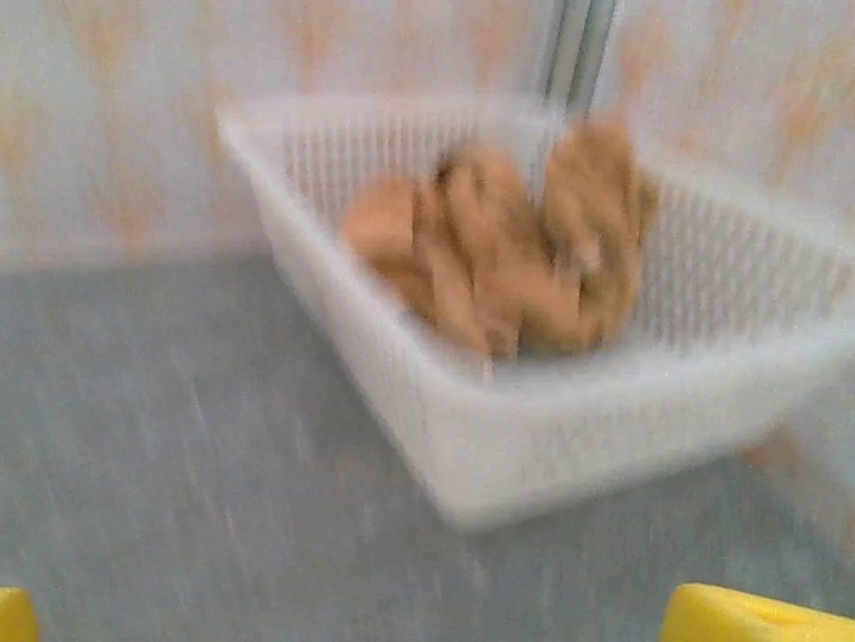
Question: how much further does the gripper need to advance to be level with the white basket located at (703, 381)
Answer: Approximately 116 millimetres.

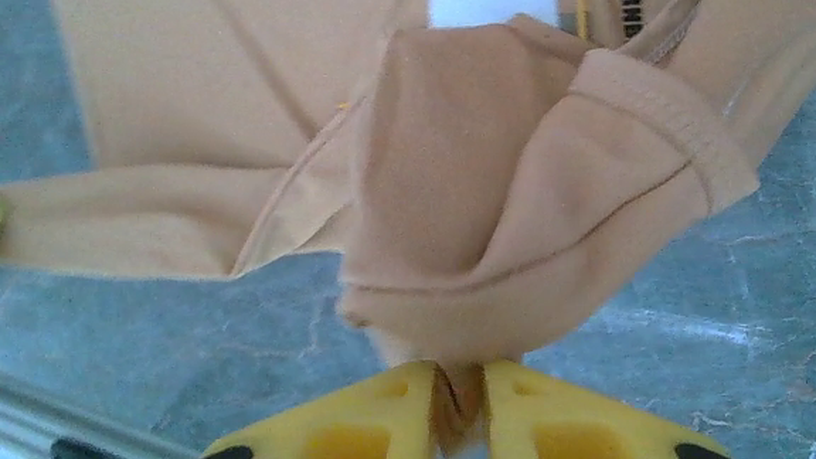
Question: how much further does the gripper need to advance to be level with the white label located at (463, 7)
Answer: Approximately 194 millimetres.

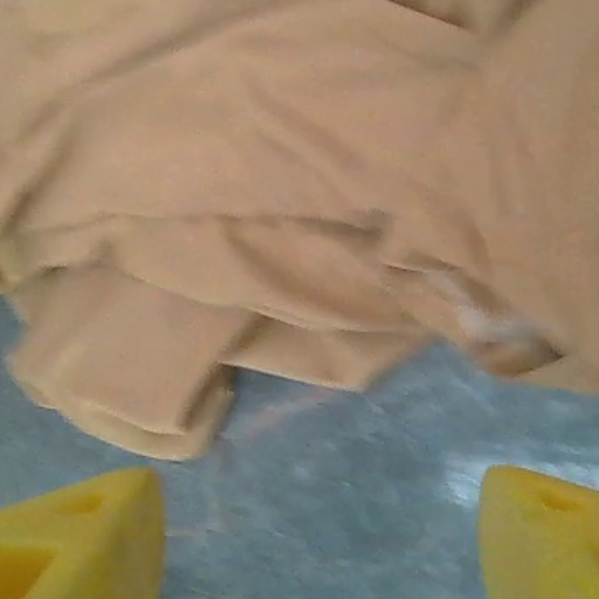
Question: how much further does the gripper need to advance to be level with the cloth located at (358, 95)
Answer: Approximately 127 millimetres.

